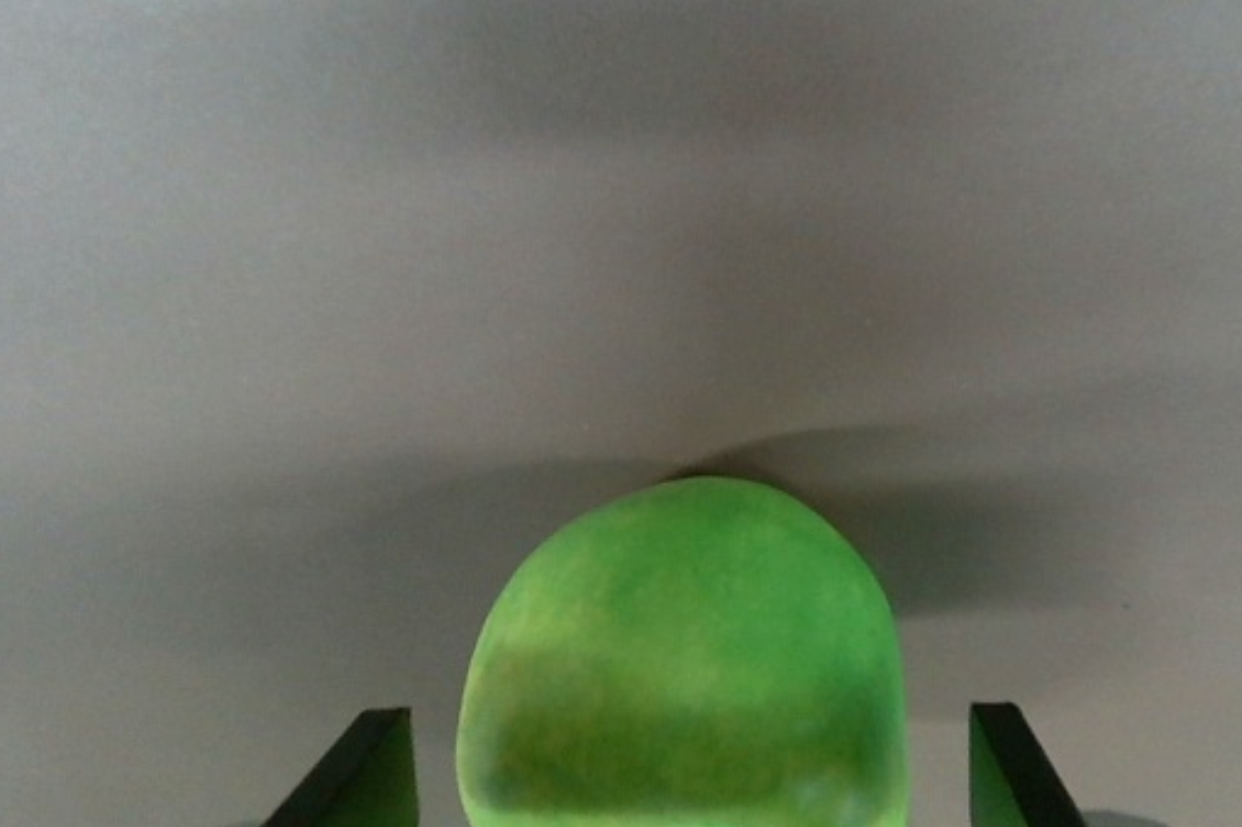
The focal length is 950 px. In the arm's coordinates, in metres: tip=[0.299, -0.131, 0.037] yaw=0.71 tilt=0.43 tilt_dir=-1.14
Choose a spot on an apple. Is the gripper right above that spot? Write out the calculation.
Apple: at (682, 735)
Going straight down, the gripper lands at: (692, 723)
Error right in the image: about 0.003 m
Error up in the image: about 0.019 m
Image right, in the arm's axes = (cos(yaw), sin(yaw)) = (cos(0.71), sin(0.71)) = (0.758, 0.652)
Image up, in the arm's axes = (-sin(yaw), cos(yaw)) = (-0.652, 0.758)
Move = error right * image right + error up * image up = 0.003 * (0.758, 0.652) + 0.019 * (-0.652, 0.758) = (-0.010, 0.016) m
New position = tip + move = (0.299, -0.131) + (-0.010, 0.016) = (0.289, -0.115) m
Distance to move = sqrt((-0.010)^2 + 0.016^2) = 0.019 m
Lined up (within 0.02 m)? 0.019 < 0.02, so yes
